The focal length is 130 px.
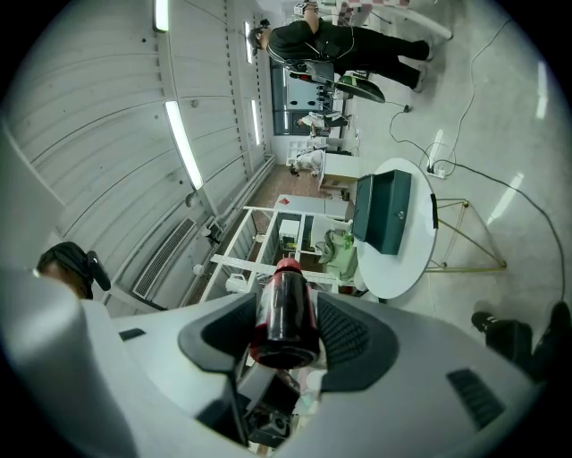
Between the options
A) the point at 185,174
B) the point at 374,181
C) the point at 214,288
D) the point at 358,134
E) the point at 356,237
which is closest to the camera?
the point at 374,181

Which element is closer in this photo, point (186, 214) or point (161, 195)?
point (161, 195)

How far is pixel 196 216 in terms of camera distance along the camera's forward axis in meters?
2.18

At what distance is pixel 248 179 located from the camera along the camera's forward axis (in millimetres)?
3923

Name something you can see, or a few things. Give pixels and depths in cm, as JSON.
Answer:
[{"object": "bottle", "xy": [286, 308], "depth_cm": 8.2}]

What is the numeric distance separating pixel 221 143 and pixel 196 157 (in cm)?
80.7

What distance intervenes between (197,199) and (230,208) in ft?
2.08

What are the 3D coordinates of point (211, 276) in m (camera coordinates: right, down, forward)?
(-0.861, 0.580, 1.398)

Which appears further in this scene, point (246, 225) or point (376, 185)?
point (246, 225)

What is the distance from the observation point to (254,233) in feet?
7.90

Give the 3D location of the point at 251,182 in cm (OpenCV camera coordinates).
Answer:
(-88.5, -115.8, 334.4)

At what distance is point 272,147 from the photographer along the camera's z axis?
180.79 inches

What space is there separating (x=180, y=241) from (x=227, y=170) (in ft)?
6.56

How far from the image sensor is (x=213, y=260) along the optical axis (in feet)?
4.73

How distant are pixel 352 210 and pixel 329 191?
212.3 centimetres

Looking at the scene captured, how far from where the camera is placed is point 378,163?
157.3cm

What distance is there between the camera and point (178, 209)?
1.78 metres

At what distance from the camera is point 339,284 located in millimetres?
1208
